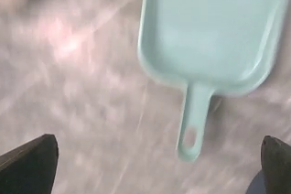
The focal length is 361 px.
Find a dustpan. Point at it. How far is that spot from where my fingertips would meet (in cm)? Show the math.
Where the fingertips would meet: pixel (157, 145), depth ≈ 14.9 cm
Dustpan: pixel (214, 29), depth ≈ 38.4 cm
Forward = object depth − fingertip depth = 38.4 − 14.9 = 23.5 cm
Right of the fingertips ≈ 5.2 cm
Down from the fingertips ≈ -9.4 cm
Total distance = √(forward² + right² + down²) = √(23.5² + 5.2² + (-9.4)²) = 25.8 cm
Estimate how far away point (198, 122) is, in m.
0.417
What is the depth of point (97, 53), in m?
0.407
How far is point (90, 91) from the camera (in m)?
0.422
